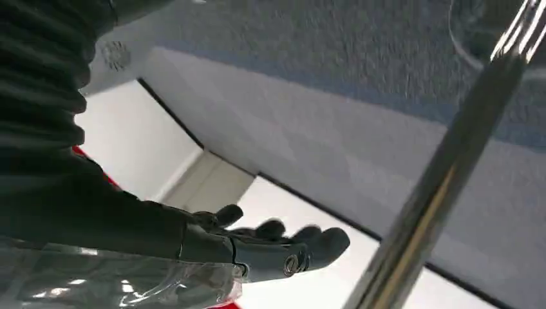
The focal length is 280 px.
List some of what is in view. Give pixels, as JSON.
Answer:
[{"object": "shiny metal pole", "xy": [445, 174]}]

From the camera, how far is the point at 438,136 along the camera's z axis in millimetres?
1050

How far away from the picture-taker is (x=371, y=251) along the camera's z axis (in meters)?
2.42
